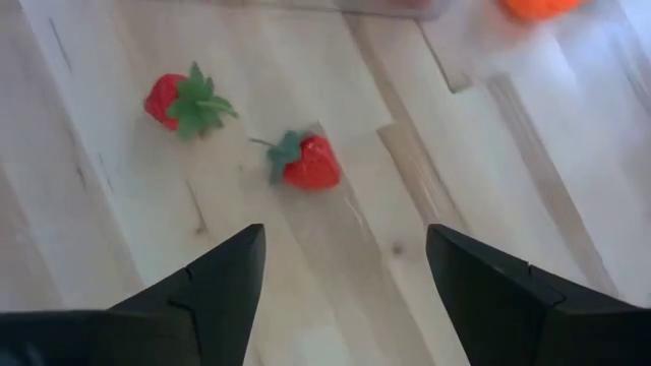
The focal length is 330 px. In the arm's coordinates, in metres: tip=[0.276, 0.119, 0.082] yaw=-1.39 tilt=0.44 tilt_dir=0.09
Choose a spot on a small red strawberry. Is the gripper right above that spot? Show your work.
Small red strawberry: at (184, 105)
Spot straight below the gripper: (336, 225)
Offset right in the image ≈ -0.083 m
Offset up in the image ≈ 0.064 m
Image right, in the arm's axes = (cos(yaw), sin(yaw)) = (cos(-1.39), sin(-1.39)) = (0.180, -0.984)
Image up, in the arm's axes = (-sin(yaw), cos(yaw)) = (0.984, 0.180)
Move = offset right * image right + offset up * image up = -0.083 * (0.180, -0.984) + 0.064 * (0.984, 0.180) = (0.048, 0.093) m
Target = tip + move = (0.276, 0.119) + (0.048, 0.093) = (0.324, 0.212) m
Distance to move = sqrt(0.048^2 + 0.093^2) = 0.105 m
Lined up (within 0.02 m)? 0.105 >= 0.02, so no
